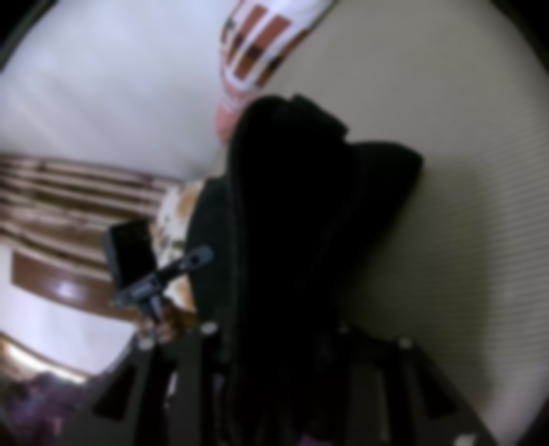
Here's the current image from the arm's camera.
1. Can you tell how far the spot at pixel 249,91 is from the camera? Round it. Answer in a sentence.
The depth is 0.38 meters.
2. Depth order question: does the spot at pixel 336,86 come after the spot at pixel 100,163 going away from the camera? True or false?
false
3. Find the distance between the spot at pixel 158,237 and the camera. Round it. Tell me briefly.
0.95 meters from the camera.
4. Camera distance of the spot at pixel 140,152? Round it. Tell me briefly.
Roughly 0.95 meters from the viewpoint.
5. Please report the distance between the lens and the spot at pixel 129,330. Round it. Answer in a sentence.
The depth is 1.06 meters.
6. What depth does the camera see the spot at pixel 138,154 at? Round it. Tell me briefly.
Close to 0.96 meters.
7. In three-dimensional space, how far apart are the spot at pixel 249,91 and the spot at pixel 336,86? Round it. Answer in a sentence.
I get 0.29 meters.
